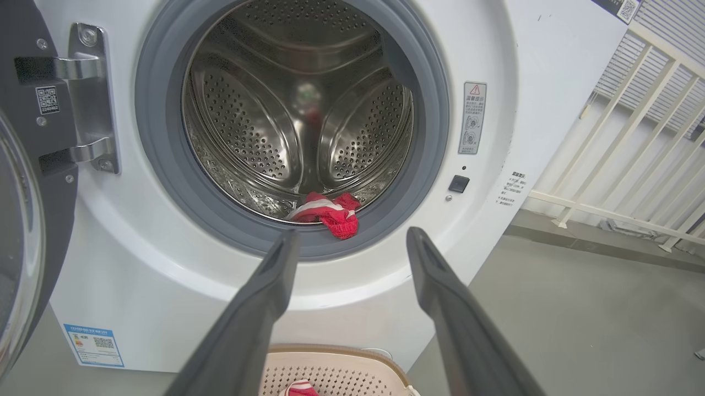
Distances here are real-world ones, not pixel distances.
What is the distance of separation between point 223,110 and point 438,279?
2.198 ft

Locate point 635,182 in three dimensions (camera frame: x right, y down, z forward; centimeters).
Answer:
(169.1, -19.0, 153.7)

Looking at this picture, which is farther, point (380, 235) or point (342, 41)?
point (342, 41)

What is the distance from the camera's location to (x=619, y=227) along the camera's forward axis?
1.729m

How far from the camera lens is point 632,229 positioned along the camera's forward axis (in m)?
1.740

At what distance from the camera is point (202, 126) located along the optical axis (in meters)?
0.607

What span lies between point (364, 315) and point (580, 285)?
1300 millimetres

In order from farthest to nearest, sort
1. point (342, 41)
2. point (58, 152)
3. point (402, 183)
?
1. point (342, 41)
2. point (402, 183)
3. point (58, 152)

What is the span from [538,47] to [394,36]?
0.488 feet

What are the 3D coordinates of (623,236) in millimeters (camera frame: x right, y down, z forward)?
(1812, 155, 1730)

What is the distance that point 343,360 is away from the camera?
1.556ft

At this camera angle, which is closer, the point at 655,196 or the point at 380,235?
the point at 380,235

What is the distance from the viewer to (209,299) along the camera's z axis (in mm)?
376

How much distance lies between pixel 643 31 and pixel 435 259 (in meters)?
1.699

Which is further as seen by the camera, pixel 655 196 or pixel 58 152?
pixel 655 196

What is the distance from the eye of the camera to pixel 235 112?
61.2 cm

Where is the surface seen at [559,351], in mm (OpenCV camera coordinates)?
(643, 433, 814)

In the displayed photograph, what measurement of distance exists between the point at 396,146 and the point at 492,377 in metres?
0.671

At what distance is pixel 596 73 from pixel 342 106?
463 mm

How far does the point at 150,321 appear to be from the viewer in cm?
38.5

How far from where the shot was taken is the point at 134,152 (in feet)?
0.915

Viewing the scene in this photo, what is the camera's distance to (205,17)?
0.229 meters

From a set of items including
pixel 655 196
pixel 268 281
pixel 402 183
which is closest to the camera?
pixel 268 281
